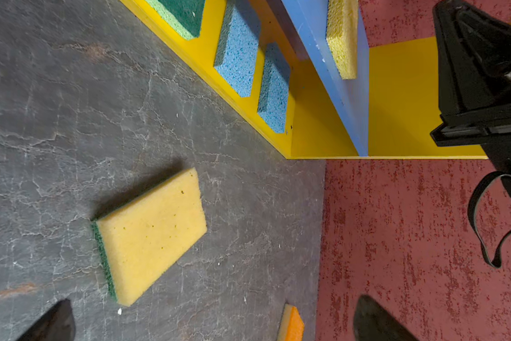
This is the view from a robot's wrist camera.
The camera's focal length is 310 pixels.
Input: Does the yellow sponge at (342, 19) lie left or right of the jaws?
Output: Right.
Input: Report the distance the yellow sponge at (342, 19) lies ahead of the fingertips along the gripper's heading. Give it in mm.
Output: 255 millimetres.
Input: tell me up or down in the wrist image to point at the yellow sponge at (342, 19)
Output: Up.
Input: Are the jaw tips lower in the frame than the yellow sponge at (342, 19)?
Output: Yes.
